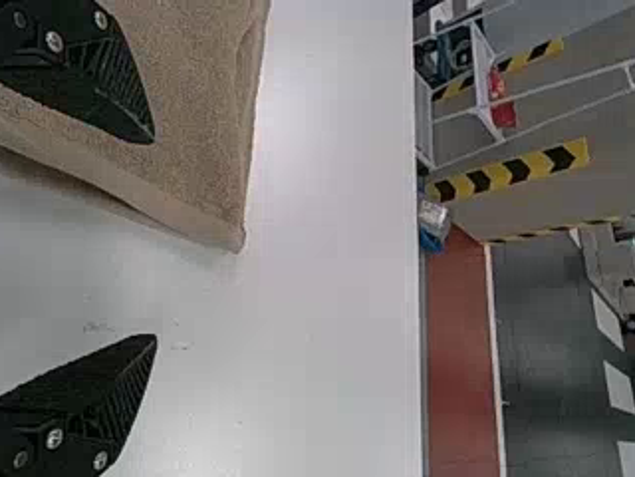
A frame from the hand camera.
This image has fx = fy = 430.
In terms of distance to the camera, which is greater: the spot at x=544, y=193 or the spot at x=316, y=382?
The spot at x=544, y=193.
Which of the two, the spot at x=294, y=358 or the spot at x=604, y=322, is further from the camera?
The spot at x=604, y=322.
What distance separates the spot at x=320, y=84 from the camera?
0.411 m.
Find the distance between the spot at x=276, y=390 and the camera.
0.291 m.
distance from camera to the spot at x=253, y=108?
0.312 m.
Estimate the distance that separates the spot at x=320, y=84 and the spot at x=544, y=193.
2.123 m.
